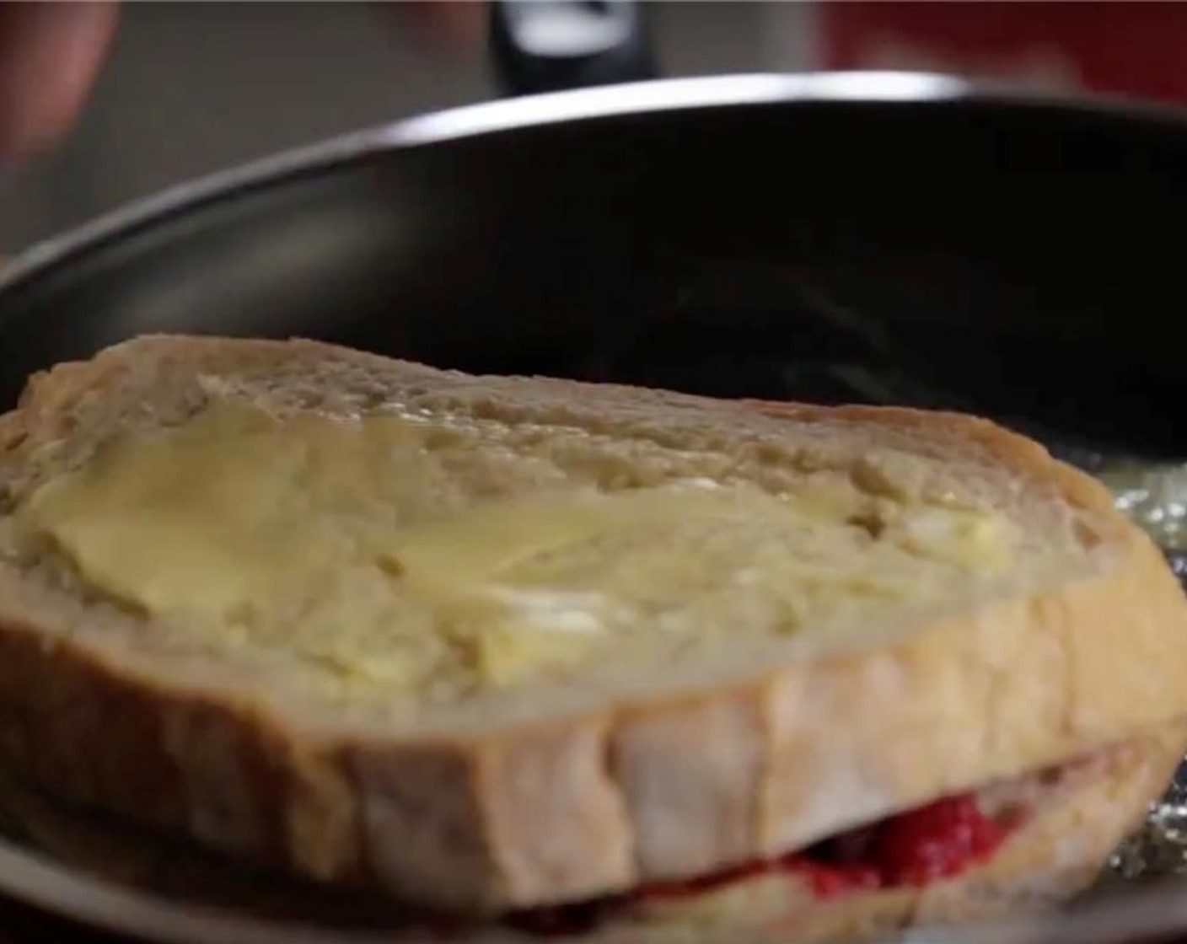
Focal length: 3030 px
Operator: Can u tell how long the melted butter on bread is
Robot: 106 mm
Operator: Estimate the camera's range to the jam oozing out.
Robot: 307 mm
